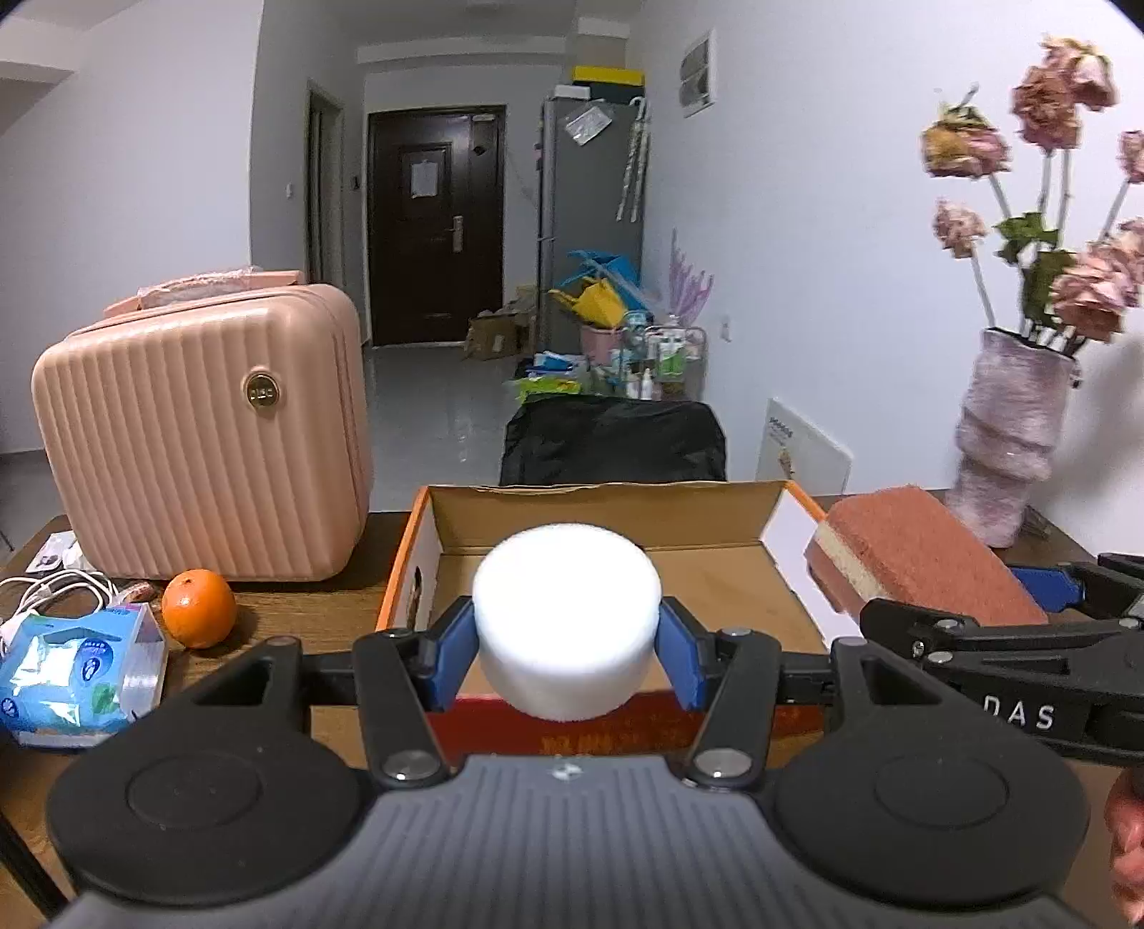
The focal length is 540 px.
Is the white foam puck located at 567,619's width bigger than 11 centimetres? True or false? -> False.
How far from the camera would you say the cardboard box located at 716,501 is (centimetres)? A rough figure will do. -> ~46 centimetres.
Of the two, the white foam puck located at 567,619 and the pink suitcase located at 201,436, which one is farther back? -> The pink suitcase.
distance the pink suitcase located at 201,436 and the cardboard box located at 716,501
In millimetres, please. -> ~425 millimetres.
